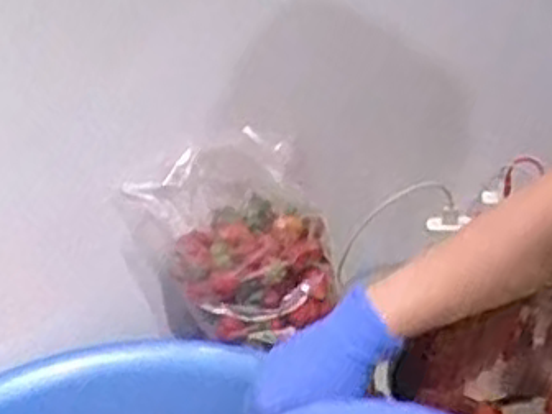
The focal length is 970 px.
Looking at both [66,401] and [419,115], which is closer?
[66,401]

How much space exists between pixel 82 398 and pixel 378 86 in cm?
47.2

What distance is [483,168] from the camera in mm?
1134

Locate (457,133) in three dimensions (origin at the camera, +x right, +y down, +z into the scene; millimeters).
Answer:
(201, -81, 1069)

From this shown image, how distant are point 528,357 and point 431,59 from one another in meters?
0.30

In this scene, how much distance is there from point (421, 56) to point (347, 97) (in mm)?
226

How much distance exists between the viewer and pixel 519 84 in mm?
875

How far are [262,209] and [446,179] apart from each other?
0.46 m

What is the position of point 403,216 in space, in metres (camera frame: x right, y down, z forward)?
(0.129, 0.009, 0.984)

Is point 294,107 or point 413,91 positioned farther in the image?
point 294,107

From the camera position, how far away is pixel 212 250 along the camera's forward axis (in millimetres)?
791

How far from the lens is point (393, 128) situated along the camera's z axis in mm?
1143

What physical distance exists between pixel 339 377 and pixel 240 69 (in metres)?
0.60

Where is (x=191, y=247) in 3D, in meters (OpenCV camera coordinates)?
(-0.069, 0.033, 0.792)

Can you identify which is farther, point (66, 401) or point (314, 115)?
point (314, 115)

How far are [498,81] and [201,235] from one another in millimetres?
310

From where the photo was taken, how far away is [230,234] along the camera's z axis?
0.81 meters

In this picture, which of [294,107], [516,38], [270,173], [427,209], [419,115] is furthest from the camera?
[294,107]

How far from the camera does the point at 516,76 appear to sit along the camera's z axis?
86.2 cm

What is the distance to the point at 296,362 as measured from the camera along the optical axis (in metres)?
0.68

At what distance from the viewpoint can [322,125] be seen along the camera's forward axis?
123.4 centimetres

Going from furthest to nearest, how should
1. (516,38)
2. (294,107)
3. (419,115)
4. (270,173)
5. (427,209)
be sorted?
1. (294,107)
2. (419,115)
3. (427,209)
4. (270,173)
5. (516,38)

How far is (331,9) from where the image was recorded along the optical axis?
933mm
